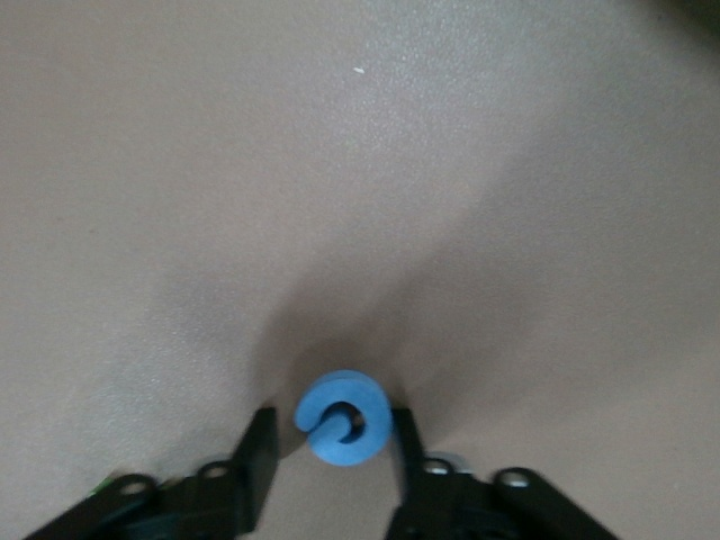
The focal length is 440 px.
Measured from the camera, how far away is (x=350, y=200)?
0.472 feet

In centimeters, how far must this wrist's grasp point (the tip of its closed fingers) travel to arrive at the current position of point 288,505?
3.2

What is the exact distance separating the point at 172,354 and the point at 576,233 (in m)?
0.144

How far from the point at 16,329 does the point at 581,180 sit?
0.659 ft

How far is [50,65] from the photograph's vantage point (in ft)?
0.459

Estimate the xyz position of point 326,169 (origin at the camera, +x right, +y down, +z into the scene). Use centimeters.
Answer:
(-1.2, -3.4, 14.3)

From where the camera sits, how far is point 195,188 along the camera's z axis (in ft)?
0.474

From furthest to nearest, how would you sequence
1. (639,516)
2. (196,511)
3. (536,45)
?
(639,516)
(536,45)
(196,511)

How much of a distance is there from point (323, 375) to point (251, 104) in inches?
3.70

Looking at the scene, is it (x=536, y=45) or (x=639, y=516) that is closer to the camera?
(x=536, y=45)

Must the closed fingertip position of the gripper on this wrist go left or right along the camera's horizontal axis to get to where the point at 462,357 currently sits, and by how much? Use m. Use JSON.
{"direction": "right", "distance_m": 0.046}

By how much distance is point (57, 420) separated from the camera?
15.8 cm

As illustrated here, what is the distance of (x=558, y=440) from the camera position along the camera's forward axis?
0.154 m

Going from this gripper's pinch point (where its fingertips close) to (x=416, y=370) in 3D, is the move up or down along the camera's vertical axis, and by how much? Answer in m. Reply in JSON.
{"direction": "up", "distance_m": 0.025}

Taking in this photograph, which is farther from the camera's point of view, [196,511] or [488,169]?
[488,169]

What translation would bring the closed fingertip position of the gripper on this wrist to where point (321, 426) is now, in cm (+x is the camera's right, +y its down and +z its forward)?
(-0.3, -0.7, -1.8)

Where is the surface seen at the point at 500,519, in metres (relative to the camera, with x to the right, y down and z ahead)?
(0.032, 0.058, 0.101)

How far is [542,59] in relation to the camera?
136 millimetres

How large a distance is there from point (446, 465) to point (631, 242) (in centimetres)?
9.5

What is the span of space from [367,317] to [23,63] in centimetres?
14.0

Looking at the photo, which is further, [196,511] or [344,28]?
[344,28]

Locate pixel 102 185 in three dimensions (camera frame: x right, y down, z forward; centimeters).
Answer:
(-8.7, -2.9, 14.5)

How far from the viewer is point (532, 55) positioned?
0.136 m

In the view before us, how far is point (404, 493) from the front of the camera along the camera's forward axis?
0.110 m

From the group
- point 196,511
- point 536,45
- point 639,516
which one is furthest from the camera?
point 639,516

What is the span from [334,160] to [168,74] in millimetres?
60

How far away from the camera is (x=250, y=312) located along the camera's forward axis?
0.492 ft
